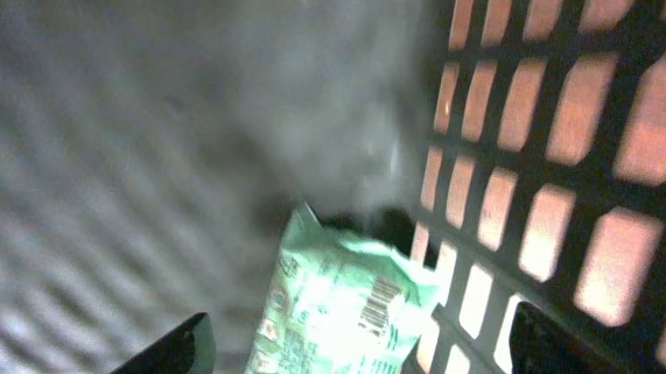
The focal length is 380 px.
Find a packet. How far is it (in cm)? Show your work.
Location: (353, 295)
Edges: (266, 305), (409, 352)
Size in pixels = sqrt((409 - 266)^2 + (352 - 305)^2) = 151 px
Actual size ≈ 7.3 cm
Distance from the camera = focal length * actual size / size in pixels = 380 * 7.3 / 151 = 18.4 cm
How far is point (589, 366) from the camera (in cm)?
6.9
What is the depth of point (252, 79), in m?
0.172
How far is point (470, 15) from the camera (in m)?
0.155
